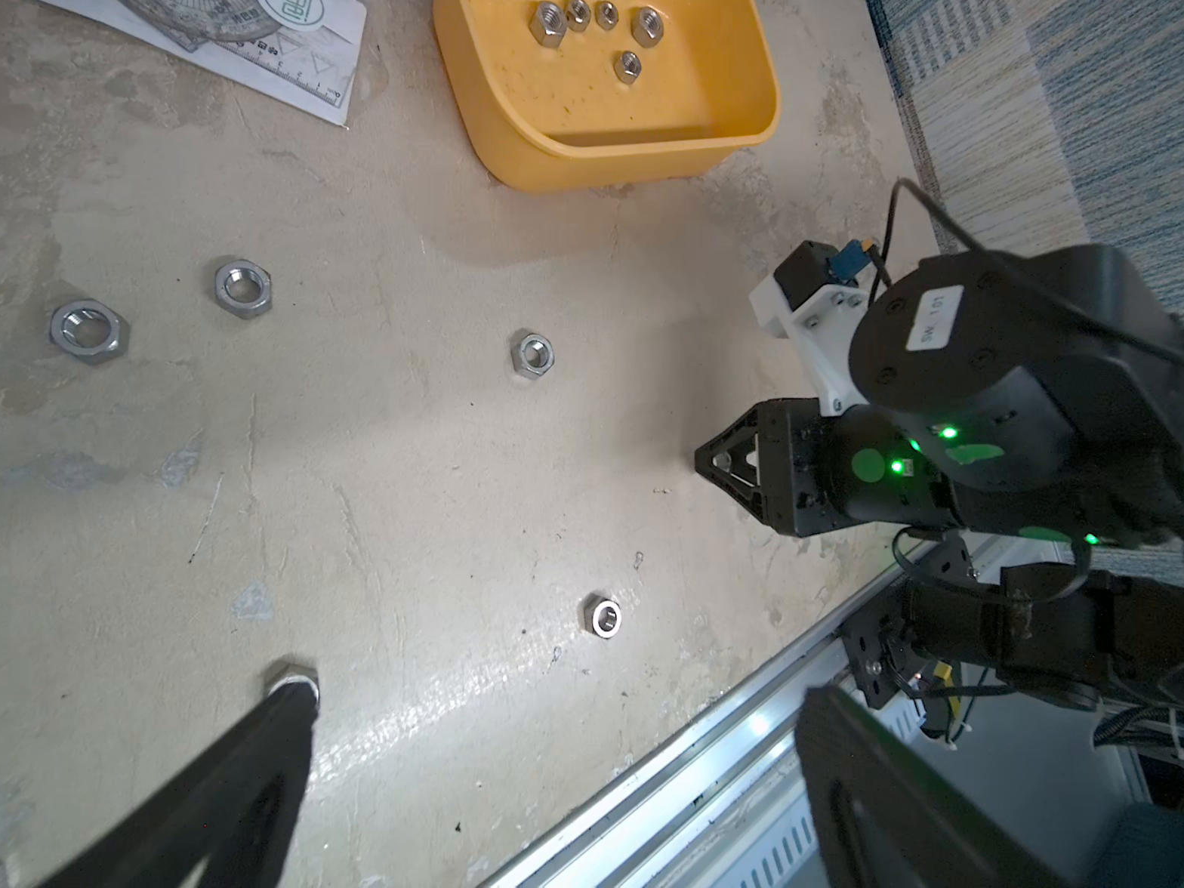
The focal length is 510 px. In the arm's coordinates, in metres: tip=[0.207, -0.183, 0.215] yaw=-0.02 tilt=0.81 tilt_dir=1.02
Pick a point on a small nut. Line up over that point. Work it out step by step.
Small nut: at (550, 24)
Going straight down, the gripper lands at: (391, 598)
Offset right in the picture: about 0.082 m
Offset up in the picture: about 0.362 m
Picture right, in the arm's axes = (cos(yaw), sin(yaw)) = (cos(-0.02), sin(-0.02)) = (1.000, -0.020)
Picture up, in the arm's axes = (-sin(yaw), cos(yaw)) = (0.020, 1.000)
Move = offset right * picture right + offset up * picture up = 0.082 * (1.000, -0.020) + 0.362 * (0.020, 1.000) = (0.089, 0.360) m
New position = tip + move = (0.207, -0.183) + (0.089, 0.360) = (0.296, 0.177) m
Length of the move = sqrt(0.089^2 + 0.360^2) = 0.371 m
Lined up before the move (within 0.02 m)? 0.371 >= 0.02, so no
